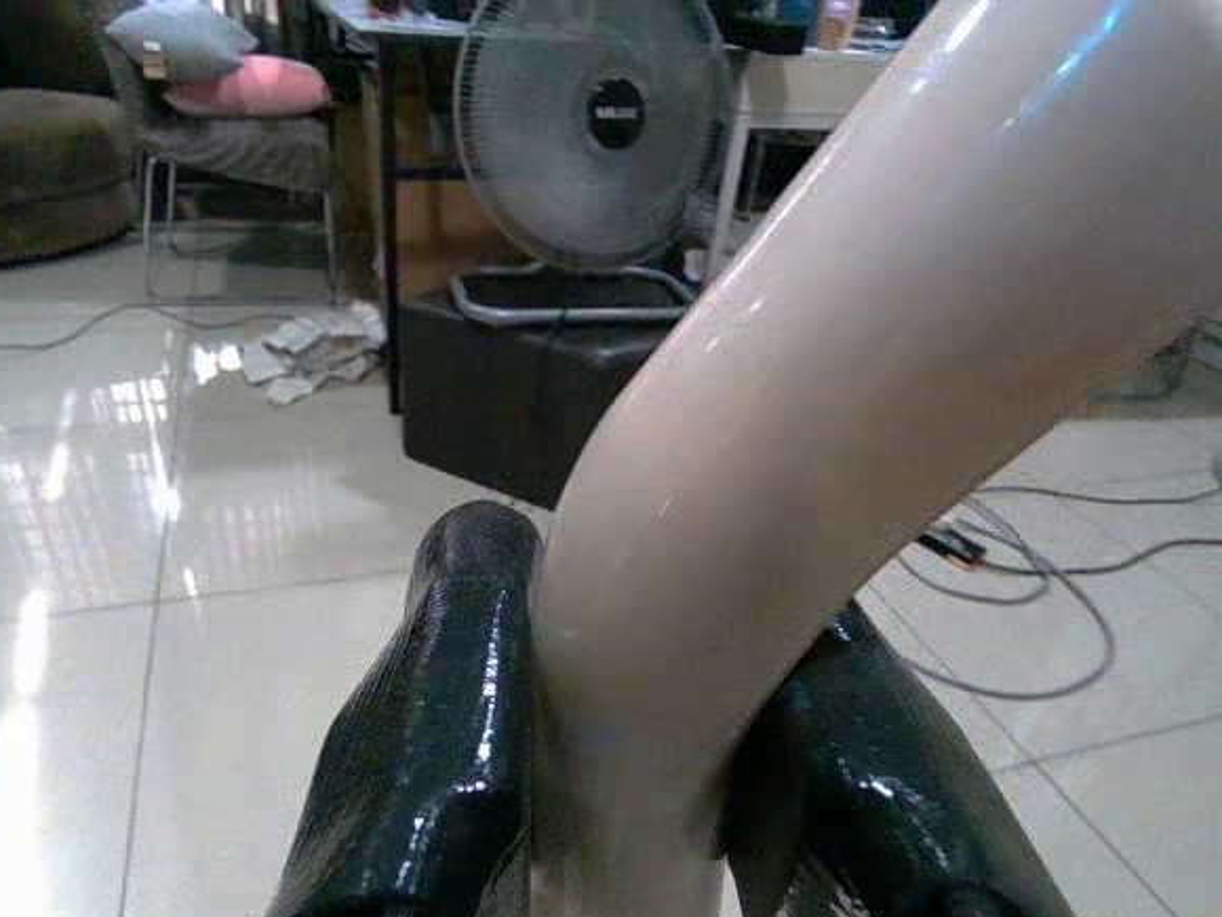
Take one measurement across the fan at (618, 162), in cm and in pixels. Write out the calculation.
Actual size ≈ 38.0 cm
Edges: (462, 159), (715, 164)
Size in the image = sqrt((715 - 462)^2 + (164 - 159)^2) = 253 px
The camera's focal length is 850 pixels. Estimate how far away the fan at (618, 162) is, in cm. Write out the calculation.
Distance from the camera = focal length * actual size / size in the image = 850 * 38.0 / 253 = 127.7 cm
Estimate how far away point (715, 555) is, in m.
0.06
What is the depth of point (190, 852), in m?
0.87
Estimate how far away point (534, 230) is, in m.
1.25
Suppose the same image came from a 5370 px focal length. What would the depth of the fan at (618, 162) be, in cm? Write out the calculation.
Distance from the camera = focal length * actual size / size in the image = 5370 * 38.0 / 253 = 806.6 cm
